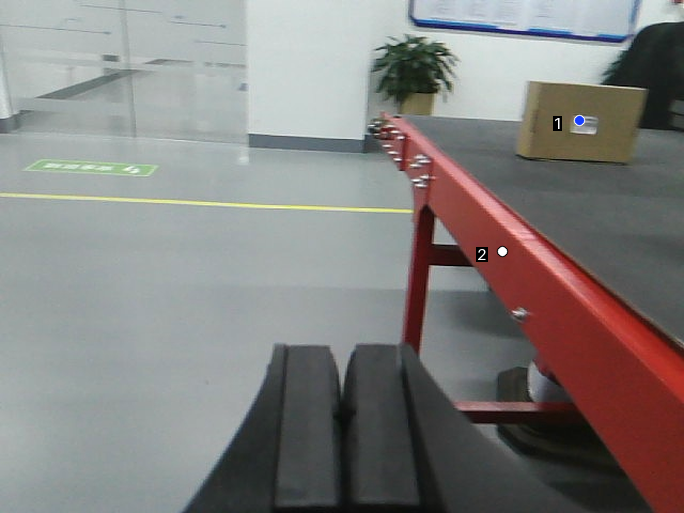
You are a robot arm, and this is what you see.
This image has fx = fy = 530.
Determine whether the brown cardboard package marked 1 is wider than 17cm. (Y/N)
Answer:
N.
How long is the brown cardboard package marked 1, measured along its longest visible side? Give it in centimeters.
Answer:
It's 21.5cm long.
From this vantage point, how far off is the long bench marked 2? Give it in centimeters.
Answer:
About 71.2cm from the camera.
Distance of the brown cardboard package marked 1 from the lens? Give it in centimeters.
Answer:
It's 99.5cm away.
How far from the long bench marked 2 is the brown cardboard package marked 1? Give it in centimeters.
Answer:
About 43.5cm apart.
